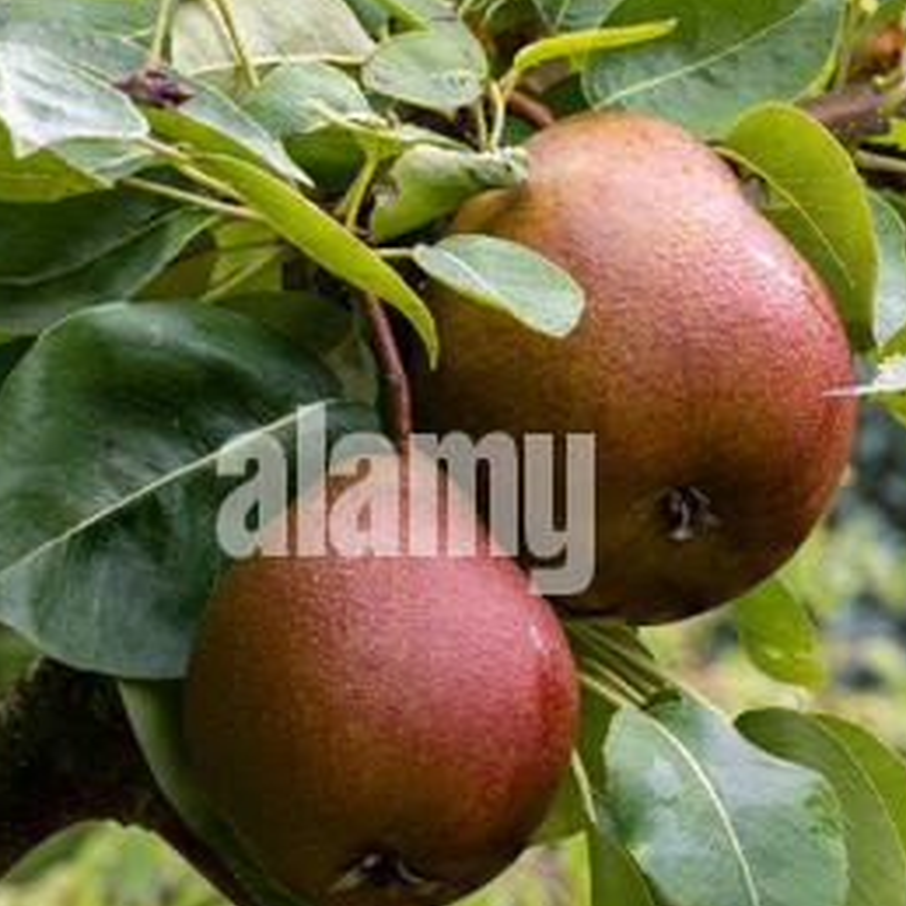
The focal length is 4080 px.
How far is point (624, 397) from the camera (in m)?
0.635
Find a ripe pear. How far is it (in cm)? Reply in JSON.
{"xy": [659, 362], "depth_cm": 63.5}
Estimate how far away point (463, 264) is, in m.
0.626
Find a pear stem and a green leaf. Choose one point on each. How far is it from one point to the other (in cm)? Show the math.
Pear stem: pixel (390, 376), depth ≈ 65.0 cm
Green leaf: pixel (117, 480), depth ≈ 64.7 cm
Offset across the image ≈ 4.6 cm
Depth offset = 65.0 − 64.7 = 0.3 cm
Distance = √(offset across the image² + depth offset²) = √(4.6² + 0.3²) = 4.6 cm
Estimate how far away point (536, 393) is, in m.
0.639
